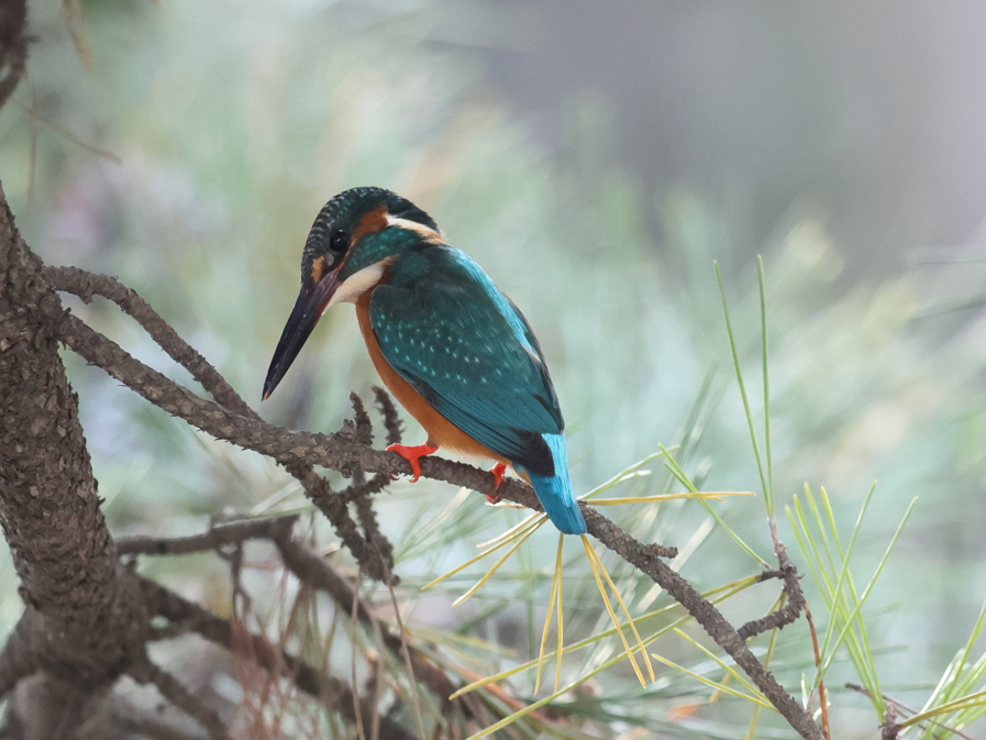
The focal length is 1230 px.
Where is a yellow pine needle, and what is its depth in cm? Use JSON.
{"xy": [609, 633], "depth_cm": 37.3}
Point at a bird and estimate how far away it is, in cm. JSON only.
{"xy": [435, 343], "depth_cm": 45.9}
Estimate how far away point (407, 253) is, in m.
0.494
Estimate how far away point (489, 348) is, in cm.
45.6
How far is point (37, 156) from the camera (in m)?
0.617
